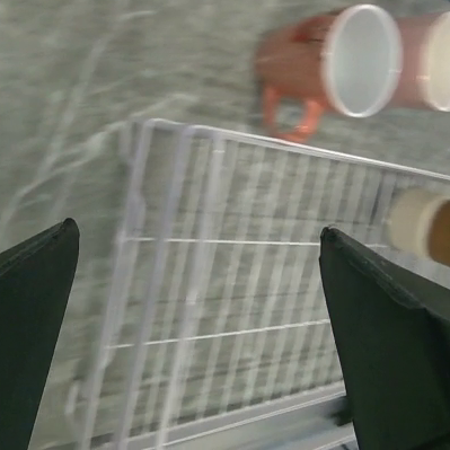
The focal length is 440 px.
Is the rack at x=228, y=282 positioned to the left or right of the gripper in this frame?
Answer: right
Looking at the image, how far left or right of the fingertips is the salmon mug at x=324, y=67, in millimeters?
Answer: 79 mm right
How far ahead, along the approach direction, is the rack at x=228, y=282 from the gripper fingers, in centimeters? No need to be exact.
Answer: approx. 12 cm
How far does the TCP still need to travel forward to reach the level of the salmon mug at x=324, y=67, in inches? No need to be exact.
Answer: approx. 7 in
